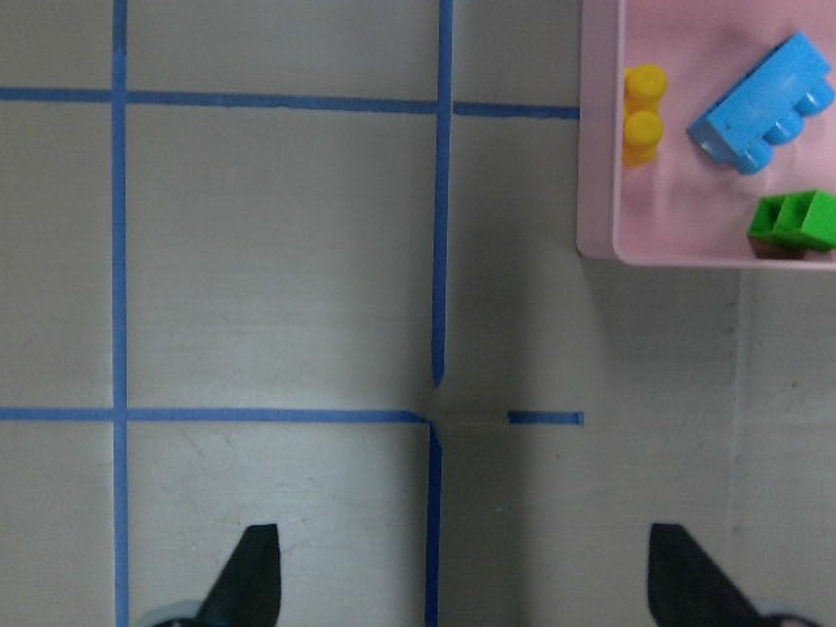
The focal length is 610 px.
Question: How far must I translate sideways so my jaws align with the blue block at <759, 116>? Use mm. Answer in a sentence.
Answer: The horizontal offset in the image from the tool tip to the blue block at <759, 116> is 225 millimeters to the right.

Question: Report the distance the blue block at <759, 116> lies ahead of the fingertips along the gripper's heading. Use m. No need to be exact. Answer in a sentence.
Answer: Depth-wise, along the approach, the blue block at <759, 116> lies in front of the fingers by 0.29 meters.

